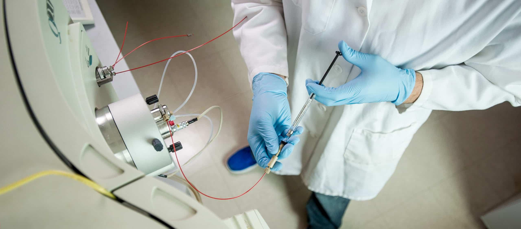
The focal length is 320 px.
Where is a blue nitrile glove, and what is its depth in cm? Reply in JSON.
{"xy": [367, 81], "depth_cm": 51.3}
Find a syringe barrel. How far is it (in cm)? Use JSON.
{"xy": [301, 114], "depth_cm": 56.6}
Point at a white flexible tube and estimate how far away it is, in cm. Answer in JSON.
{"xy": [207, 144], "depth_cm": 57.2}
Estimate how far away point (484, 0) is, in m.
0.430
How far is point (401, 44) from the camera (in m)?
0.493
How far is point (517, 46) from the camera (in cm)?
44.3
